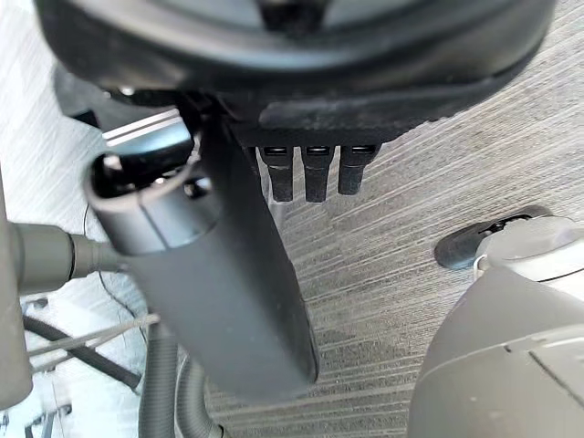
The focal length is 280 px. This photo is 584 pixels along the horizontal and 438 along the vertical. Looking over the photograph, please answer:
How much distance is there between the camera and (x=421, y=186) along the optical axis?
1.880ft

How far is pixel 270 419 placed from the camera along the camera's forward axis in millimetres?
753

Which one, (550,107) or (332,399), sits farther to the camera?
(332,399)

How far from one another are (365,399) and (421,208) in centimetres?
45.2

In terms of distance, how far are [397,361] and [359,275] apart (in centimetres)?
20.1

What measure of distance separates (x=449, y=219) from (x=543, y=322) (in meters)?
0.451

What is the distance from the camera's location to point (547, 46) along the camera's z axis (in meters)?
0.474

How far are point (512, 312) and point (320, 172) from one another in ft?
0.462

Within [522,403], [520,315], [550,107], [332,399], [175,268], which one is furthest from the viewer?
[332,399]

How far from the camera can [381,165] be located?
24.05 inches

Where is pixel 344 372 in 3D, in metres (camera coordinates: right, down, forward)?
(0.118, 0.361, 0.658)

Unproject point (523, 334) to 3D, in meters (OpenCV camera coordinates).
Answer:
(0.115, 0.056, 0.137)

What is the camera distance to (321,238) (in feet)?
2.245

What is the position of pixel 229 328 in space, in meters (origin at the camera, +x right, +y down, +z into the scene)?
(-0.014, 0.023, 0.060)

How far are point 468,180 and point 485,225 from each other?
0.093 m

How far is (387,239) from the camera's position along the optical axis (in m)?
0.608

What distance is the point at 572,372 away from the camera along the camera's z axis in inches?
4.12

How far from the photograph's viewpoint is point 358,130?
10.0cm

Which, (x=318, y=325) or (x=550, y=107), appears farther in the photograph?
(x=318, y=325)

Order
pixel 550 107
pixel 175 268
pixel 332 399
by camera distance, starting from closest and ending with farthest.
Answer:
pixel 175 268
pixel 550 107
pixel 332 399

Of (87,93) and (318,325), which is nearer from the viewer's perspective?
(87,93)

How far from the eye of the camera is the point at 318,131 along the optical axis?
0.099 meters

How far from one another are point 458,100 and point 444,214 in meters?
0.570
